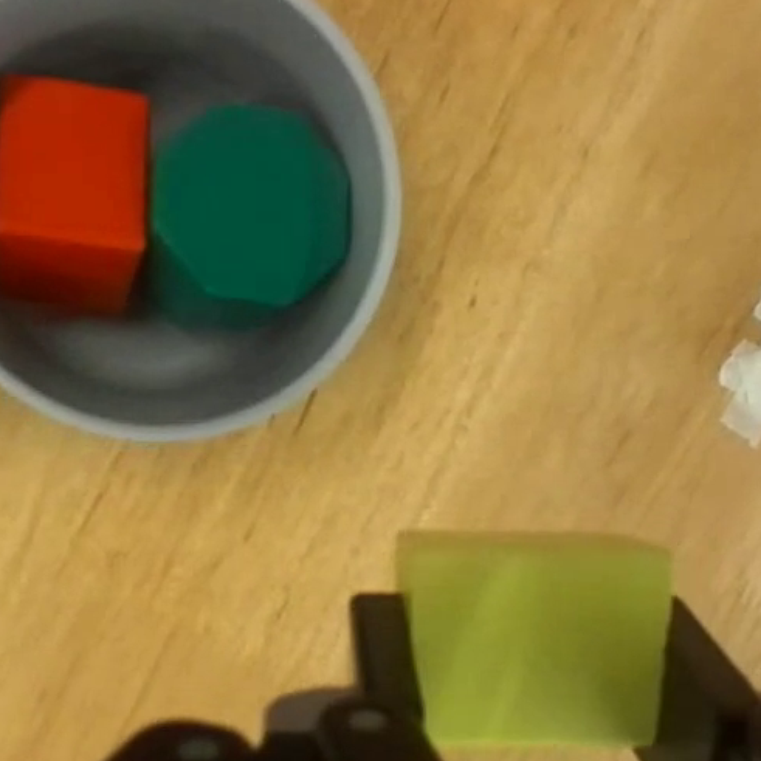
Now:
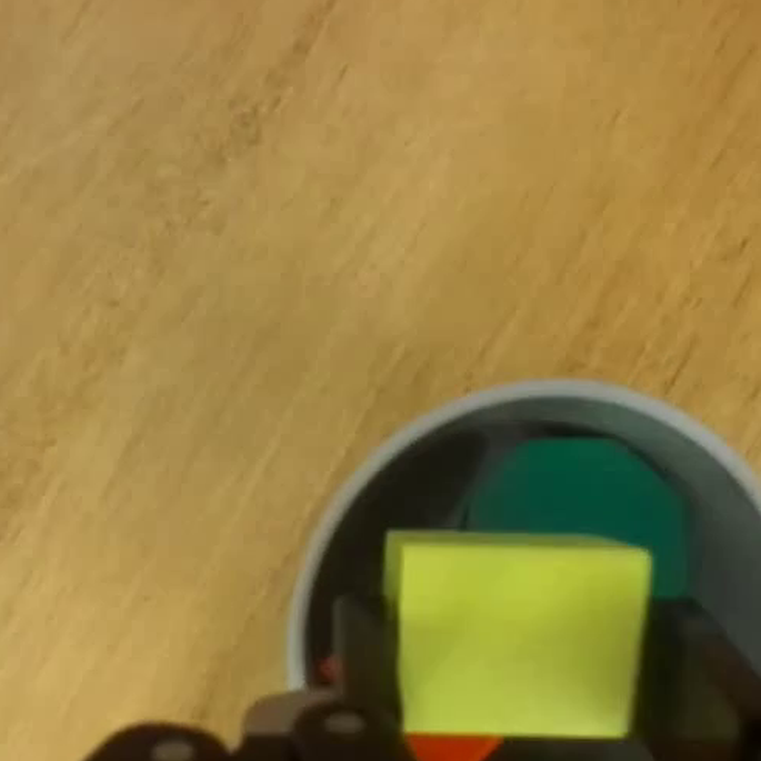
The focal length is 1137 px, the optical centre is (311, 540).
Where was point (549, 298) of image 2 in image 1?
out of view
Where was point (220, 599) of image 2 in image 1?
hidden
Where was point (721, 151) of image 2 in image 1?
out of view
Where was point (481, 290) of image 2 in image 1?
out of view
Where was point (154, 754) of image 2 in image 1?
on the gripper
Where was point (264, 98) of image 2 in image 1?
out of view
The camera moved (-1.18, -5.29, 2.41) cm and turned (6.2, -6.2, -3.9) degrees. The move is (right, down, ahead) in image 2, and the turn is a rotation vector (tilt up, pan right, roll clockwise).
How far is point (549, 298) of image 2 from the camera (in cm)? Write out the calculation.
Same point in image 1: out of view, so can't triangulate
Depth by eye ≈ 23.8 cm
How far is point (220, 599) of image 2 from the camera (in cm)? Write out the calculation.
Same point in image 1: hidden, so can't triangulate
Depth by eye ≈ 23.7 cm
